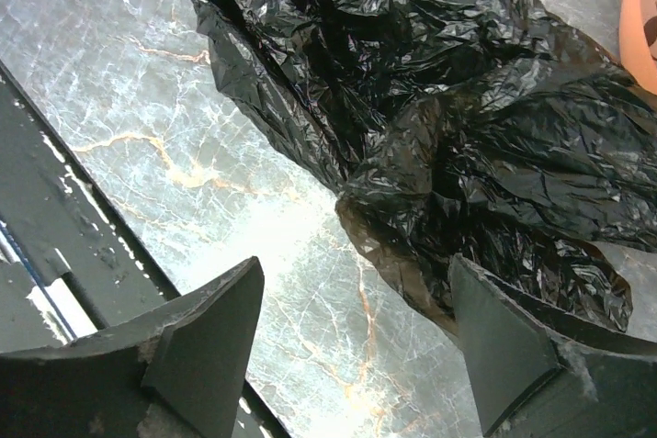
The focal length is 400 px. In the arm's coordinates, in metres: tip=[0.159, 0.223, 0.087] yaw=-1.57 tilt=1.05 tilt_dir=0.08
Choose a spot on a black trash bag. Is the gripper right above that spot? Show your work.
Black trash bag: at (495, 151)
Where the gripper would land: (375, 272)
Error right in the picture ≈ 0.056 m
Error up in the picture ≈ 0.047 m
Picture right, in the arm's axes = (cos(yaw), sin(yaw)) = (cos(-1.57), sin(-1.57)) = (0.001, -1.000)
Picture up, in the arm's axes = (-sin(yaw), cos(yaw)) = (1.000, 0.001)
Move = error right × picture right + error up × picture up = 0.056 × (0.001, -1.000) + 0.047 × (1.000, 0.001) = (0.047, -0.056) m
Target = tip + move = (0.159, 0.223) + (0.047, -0.056) = (0.206, 0.167) m
Length of the move = √(0.047² + (-0.056)²) = 0.073 m
Lined up (within 0.02 m)? 0.073 ≥ 0.02, so no
